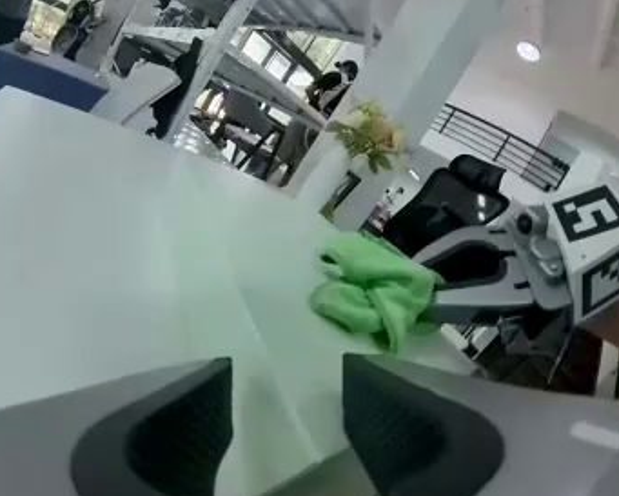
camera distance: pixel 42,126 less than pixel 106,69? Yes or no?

yes

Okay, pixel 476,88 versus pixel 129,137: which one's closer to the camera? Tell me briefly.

Between pixel 476,88 and pixel 129,137, the one that comes first in depth is pixel 129,137.

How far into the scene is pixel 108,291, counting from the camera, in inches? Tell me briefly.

Looking through the camera, pixel 108,291 is about 6.1 inches away.

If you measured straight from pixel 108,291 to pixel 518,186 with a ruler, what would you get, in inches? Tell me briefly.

The segment joining pixel 108,291 and pixel 518,186 has a length of 263.8 inches.

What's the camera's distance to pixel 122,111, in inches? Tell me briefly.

From the lens, pixel 122,111 is about 20.8 inches away.

